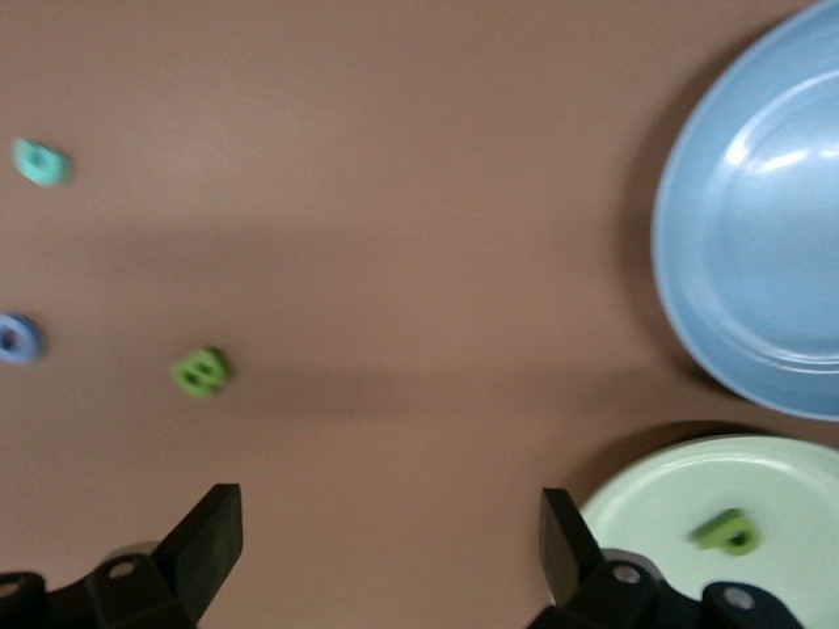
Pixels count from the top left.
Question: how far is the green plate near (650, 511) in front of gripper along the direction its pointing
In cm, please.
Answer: 12.3

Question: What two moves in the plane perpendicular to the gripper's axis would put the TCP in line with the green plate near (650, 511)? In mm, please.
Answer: 142 right, then 60 down

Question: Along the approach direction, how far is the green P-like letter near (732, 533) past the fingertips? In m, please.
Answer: 0.113

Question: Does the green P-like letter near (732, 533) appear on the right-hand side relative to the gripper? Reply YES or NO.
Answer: YES

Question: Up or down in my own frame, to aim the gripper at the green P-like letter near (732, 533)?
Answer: down

